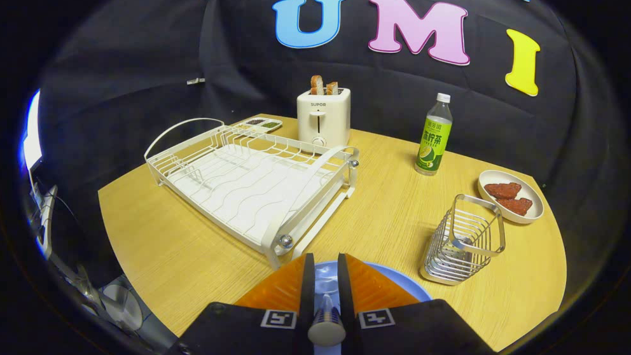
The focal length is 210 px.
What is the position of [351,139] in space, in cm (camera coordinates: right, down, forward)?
(11.1, -13.4, 62.8)

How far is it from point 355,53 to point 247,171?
22.03 inches

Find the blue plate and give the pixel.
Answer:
(408, 287)

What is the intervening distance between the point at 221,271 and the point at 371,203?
11.25 inches

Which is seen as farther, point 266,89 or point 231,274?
point 266,89

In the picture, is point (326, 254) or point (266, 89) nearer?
point (326, 254)

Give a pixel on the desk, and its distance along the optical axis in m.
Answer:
(182, 253), 0.268 m

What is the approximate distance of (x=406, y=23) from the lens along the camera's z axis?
43.6cm

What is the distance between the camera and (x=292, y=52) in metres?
0.660

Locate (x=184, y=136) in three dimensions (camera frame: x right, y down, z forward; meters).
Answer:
(-0.689, -0.238, 0.912)

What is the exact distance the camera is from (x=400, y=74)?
56.4 cm

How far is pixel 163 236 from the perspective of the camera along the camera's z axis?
296 millimetres

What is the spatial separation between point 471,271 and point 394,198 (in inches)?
8.87

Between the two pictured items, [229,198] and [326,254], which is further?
[229,198]

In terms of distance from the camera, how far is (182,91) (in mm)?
791

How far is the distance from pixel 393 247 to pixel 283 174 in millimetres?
270

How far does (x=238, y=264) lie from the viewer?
25.8cm

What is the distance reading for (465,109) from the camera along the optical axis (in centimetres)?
52.8

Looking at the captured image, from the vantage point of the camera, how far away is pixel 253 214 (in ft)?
1.101

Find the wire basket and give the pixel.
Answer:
(465, 240)

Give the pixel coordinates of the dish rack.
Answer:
[252, 180]
